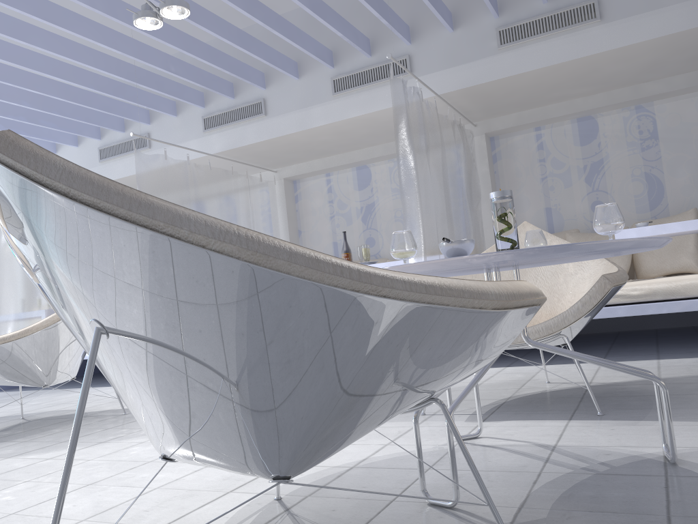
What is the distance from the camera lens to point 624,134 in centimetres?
520

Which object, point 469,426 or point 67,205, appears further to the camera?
point 469,426

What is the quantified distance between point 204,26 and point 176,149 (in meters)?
1.93

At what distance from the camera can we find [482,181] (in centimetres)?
554

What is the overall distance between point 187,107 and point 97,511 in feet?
16.0

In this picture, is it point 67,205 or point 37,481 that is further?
point 37,481

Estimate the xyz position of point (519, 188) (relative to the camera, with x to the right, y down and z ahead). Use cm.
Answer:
(157, -68, 559)

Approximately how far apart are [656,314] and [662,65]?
194 cm

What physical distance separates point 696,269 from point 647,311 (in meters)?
1.80

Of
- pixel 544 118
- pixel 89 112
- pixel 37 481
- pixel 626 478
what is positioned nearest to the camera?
pixel 626 478

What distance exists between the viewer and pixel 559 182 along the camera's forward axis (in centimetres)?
543

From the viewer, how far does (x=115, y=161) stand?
6.26 metres

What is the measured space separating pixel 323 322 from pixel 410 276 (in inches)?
5.2

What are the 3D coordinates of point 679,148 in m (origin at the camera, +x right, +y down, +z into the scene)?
(2.74, -0.94, 5.01)

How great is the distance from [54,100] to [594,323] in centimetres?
516

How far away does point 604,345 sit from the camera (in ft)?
13.4

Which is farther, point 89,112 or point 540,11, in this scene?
point 89,112

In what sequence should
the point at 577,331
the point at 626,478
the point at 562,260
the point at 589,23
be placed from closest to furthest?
the point at 626,478, the point at 562,260, the point at 577,331, the point at 589,23

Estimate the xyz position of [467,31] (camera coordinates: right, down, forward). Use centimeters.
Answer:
(91, -175, 460)

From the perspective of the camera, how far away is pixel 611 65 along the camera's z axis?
4.47 meters

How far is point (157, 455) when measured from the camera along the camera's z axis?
2158mm

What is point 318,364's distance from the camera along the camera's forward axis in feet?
2.63

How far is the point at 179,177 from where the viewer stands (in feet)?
17.1
